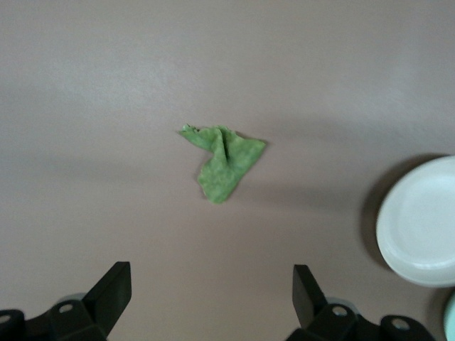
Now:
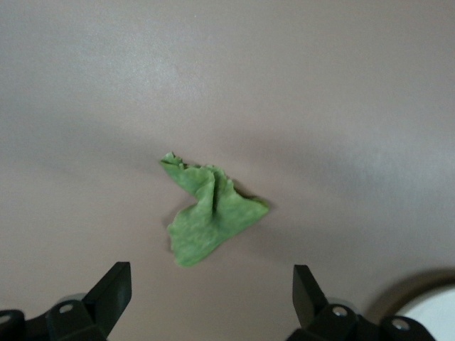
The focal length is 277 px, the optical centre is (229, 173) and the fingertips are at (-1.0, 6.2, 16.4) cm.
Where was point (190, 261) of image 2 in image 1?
[220, 198]
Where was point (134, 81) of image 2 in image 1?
[147, 80]
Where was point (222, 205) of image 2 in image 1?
[231, 149]
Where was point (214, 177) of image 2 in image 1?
[221, 132]
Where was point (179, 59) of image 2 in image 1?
[175, 56]
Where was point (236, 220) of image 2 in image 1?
[244, 158]
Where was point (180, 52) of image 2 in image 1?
[174, 51]
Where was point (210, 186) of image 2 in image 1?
[220, 138]
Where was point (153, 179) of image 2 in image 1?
[178, 147]
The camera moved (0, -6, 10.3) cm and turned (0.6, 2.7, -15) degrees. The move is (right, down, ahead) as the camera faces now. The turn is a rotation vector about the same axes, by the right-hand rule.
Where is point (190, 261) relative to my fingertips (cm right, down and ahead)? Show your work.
Match in image 1: (220, 198)
Lens distortion: small
Corrected for the turn = (220, 198) rotated by (-0.6, -2.7, 15) degrees = (200, 196)
Shift in y = 196 - 261 = -65 px
Pixels from centre = 196 - 173 = 23 px
Depth = (focal length * move down - pixels from centre * move ahead) / shift = (277 * (-6) - 23 * 10.3) / (-65) = (-1662 - 236.9) / (-65) = -1898.9 / (-65) = 29.2 cm
Right of the camera = (x - centre x) * depth / focal length = (190 - 229) * 29.2 / 277 = -4.1 cm
Down from the camera = (y - centre y) * depth / focal length = (261 - 173) * 29.2 / 277 = 9.3 cm
Offset = (right, down, depth) - fingertips = (-4.1, 9.3, 29.2) - (-1.0, 6.2, 16.4) = (-3.1, 3.1, 12.8) cm
If I closed now, would that point be between the fingertips? no
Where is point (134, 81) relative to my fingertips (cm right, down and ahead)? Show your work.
Match in image 1: (147, 80)
Lens distortion: small
Corrected for the turn = (147, 80) rotated by (-0.6, -2.7, 15) degrees = (160, 62)
Shift in x = 160 - 134 = 26 px
Pixels from centre = 160 - 229 = -69 px
Depth = (focal length * move right - pixels from centre * move ahead) / shift = (277 * 0 - (-69) * 10.3) / 26 = (0 - (-710.7)) / 26 = 710.7 / 26 = 27.3 cm
Right of the camera ~ -9.5 cm
Down from the camera ~ -9.2 cm
Offset = (right, down, depth) - fingertips = (-9.5, -9.2, 27.3) - (-1.0, 6.2, 16.4) = (-8.5, -15.4, 10.9) cm
If I closed now, would that point be between the fingertips? no
